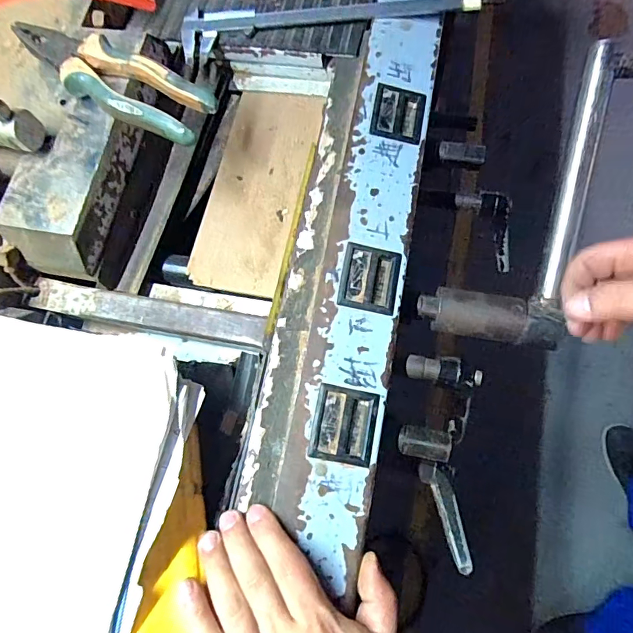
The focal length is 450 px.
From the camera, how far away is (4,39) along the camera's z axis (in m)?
0.43

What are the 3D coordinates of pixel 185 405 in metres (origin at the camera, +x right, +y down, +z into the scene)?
(-0.093, 0.063, 0.317)

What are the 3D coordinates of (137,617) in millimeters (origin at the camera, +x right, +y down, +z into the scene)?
(-110, 185, 274)

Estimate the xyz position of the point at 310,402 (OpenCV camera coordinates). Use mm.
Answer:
(-4, 67, 350)

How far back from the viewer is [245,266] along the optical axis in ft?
1.40

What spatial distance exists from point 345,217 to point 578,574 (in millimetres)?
1121

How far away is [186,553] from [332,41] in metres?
0.48

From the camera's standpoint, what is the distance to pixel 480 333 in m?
0.40

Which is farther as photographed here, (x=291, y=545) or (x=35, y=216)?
(x=35, y=216)

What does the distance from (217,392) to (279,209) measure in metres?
0.19

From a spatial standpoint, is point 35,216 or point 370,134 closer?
point 35,216

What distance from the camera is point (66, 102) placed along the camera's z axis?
404 mm

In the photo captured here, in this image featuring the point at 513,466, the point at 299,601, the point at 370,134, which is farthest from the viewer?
the point at 513,466

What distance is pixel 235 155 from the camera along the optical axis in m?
0.47

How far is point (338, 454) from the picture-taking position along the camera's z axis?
0.34 m

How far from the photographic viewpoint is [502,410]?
121.5 centimetres

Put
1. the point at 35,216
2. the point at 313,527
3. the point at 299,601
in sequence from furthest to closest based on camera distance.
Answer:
the point at 35,216, the point at 313,527, the point at 299,601

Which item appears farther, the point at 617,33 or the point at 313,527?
the point at 617,33

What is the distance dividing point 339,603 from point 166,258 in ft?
1.11

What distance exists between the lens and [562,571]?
3.461ft

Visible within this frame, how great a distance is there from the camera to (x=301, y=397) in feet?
1.16

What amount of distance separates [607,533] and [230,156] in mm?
1206

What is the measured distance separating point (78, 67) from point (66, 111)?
1.59 inches
